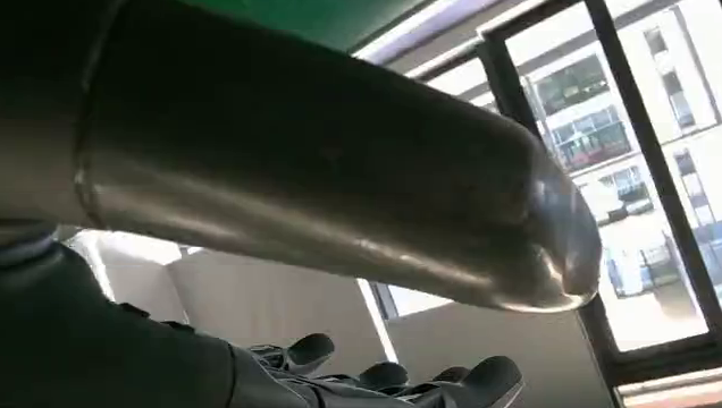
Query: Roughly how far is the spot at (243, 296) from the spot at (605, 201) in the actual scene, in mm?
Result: Around 1873 millimetres.
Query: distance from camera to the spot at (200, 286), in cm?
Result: Close to 284.2 centimetres.
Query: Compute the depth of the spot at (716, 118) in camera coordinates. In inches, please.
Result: It's about 67.8 inches away.
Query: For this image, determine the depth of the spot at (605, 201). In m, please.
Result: 1.912 metres or so.
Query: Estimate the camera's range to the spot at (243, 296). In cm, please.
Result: 269.8 centimetres or so.
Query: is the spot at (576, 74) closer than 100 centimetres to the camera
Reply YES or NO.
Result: NO
